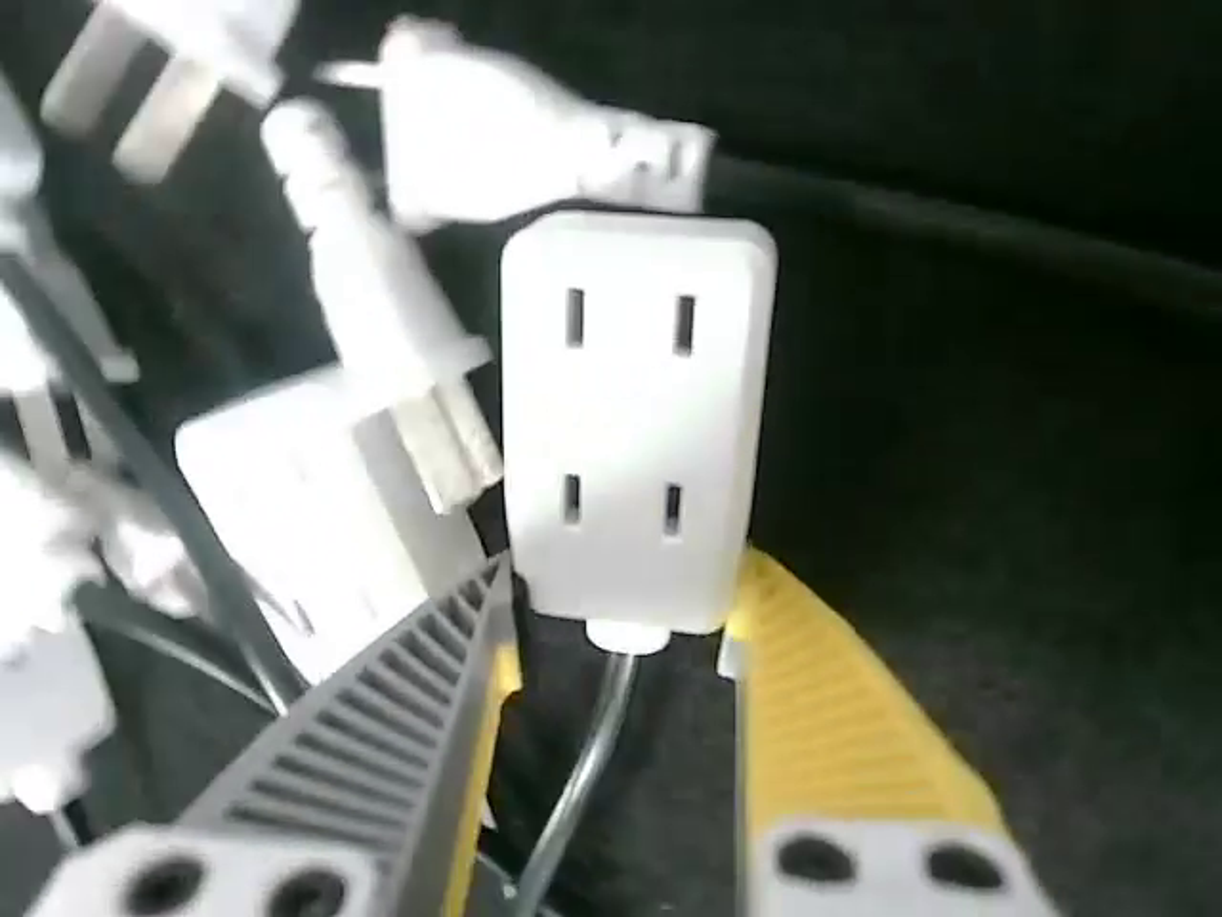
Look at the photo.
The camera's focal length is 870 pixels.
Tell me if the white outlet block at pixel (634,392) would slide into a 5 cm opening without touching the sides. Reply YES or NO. YES
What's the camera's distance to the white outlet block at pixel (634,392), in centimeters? 10.5 cm
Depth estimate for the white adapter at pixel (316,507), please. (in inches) 5.4 in
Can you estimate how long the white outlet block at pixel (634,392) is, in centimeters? 5.9 cm
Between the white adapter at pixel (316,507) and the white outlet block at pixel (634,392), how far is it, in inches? 2.4 in
